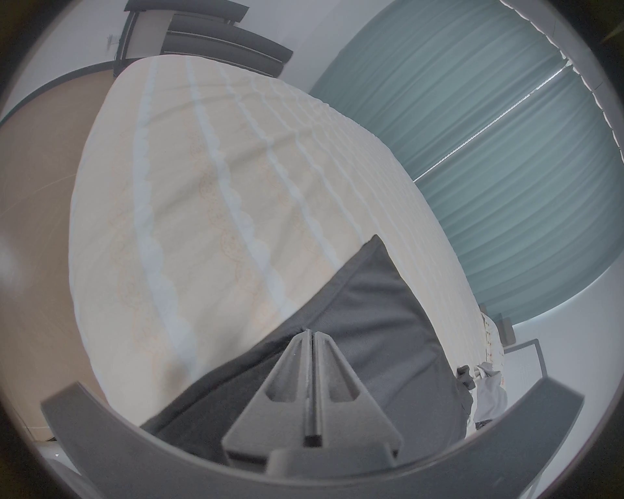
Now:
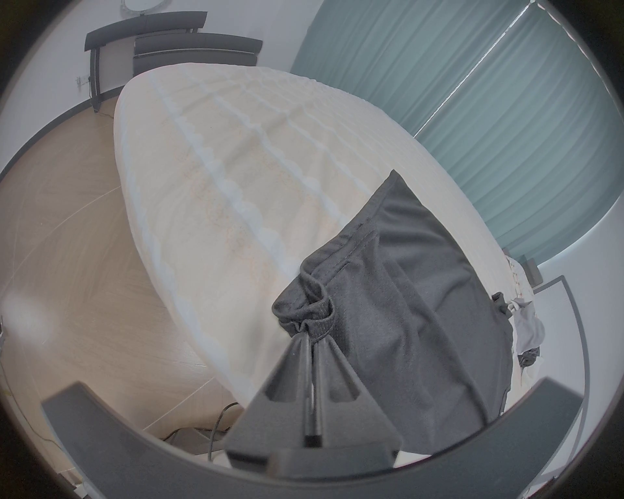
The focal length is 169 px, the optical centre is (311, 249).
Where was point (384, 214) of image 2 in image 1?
[348, 296]
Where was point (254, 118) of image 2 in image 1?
[225, 143]
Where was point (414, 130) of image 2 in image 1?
[417, 174]
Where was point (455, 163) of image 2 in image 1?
[451, 212]
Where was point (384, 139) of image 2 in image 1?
[380, 185]
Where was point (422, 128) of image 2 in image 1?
[426, 173]
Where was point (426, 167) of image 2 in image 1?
[418, 219]
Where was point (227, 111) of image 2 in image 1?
[198, 130]
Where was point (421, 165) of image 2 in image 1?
[413, 217]
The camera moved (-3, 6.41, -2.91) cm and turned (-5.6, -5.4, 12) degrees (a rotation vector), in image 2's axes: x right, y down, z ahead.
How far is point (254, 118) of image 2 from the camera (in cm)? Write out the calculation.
Match in image 1: (225, 143)
Lens distortion: too large to triangulate
Depth ~ 18.8 cm
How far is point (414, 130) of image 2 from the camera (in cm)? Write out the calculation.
Match in image 1: (417, 174)
Lens distortion: too large to triangulate
Depth ~ 112.1 cm
